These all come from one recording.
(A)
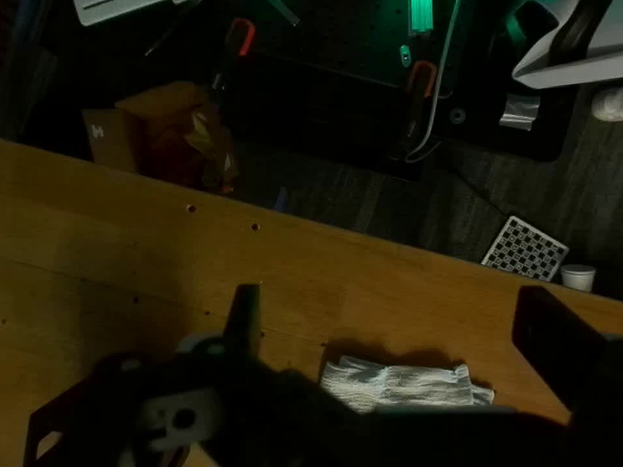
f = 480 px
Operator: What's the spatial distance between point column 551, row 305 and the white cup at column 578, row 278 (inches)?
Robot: roughly 54.9in
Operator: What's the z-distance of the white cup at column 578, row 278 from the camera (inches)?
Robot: roughly 53.5in
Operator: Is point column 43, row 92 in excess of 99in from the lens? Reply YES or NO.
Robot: NO
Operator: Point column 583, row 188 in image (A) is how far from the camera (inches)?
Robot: roughly 56.8in
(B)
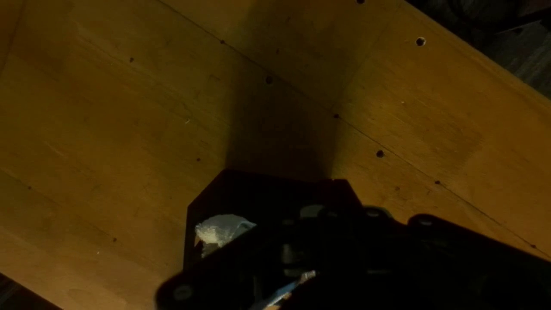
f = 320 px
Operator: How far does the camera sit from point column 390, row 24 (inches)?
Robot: roughly 13.4in
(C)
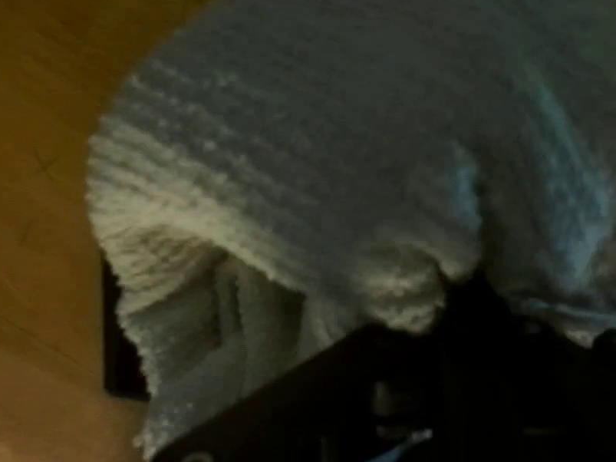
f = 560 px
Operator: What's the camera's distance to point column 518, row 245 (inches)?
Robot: roughly 5.0in
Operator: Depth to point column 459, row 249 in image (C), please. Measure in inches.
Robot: roughly 4.9in
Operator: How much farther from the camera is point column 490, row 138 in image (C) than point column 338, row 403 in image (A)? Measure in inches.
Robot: 1.5in
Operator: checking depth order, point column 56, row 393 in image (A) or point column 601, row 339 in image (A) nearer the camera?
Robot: point column 601, row 339 in image (A)
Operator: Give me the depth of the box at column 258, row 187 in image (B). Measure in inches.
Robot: roughly 13.4in
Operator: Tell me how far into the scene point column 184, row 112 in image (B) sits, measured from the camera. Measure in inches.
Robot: roughly 15.2in
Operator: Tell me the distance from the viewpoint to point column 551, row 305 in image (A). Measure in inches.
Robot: roughly 5.6in
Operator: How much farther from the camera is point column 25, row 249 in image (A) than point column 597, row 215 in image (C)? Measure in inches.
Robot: 17.9in
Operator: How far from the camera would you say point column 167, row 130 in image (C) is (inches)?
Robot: roughly 5.4in
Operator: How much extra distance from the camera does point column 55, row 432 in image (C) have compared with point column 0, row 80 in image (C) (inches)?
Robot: roughly 2.8in
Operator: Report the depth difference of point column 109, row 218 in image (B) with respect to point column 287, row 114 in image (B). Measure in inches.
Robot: roughly 2.3in
